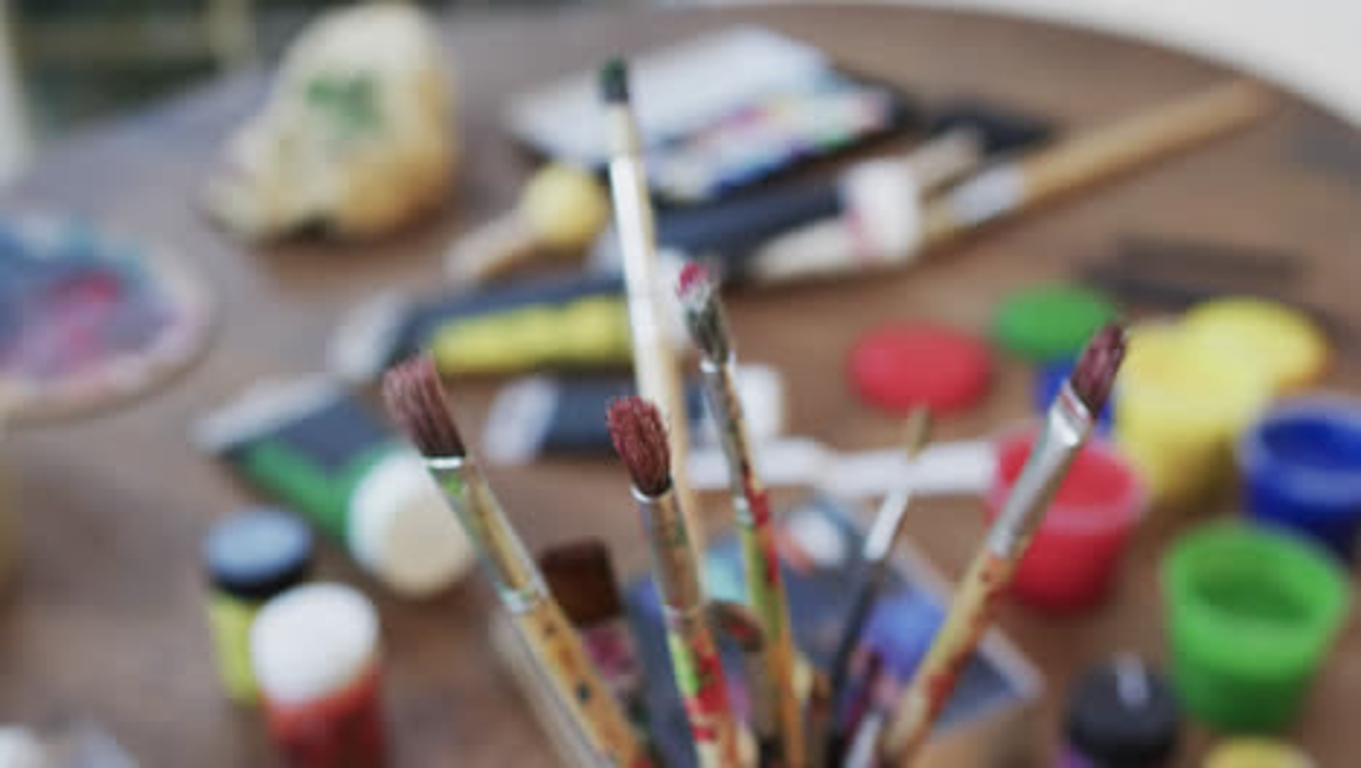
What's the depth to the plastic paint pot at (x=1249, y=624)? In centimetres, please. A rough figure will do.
63 cm.
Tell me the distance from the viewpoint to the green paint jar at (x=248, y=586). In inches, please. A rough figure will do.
24 in.
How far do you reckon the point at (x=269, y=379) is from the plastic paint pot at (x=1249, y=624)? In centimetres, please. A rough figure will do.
34 cm.
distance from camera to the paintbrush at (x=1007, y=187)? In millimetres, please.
870 mm.
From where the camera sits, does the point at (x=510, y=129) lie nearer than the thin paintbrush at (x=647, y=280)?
No.
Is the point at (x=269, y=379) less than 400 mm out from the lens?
No.
